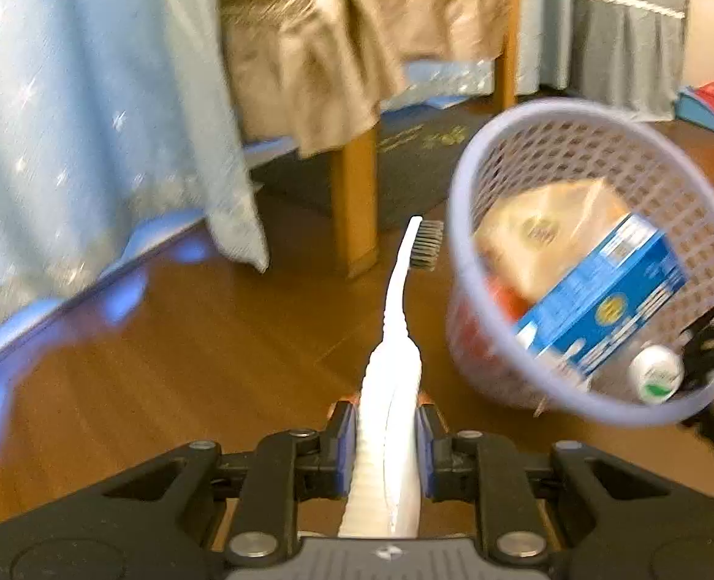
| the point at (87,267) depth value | 0.56m |
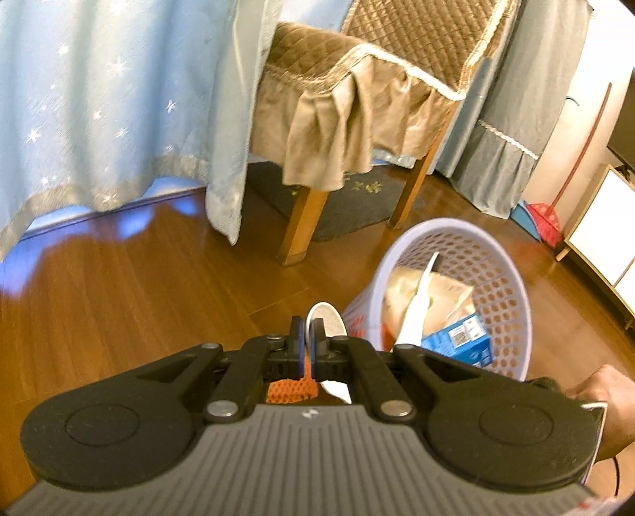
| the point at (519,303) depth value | 0.30m |
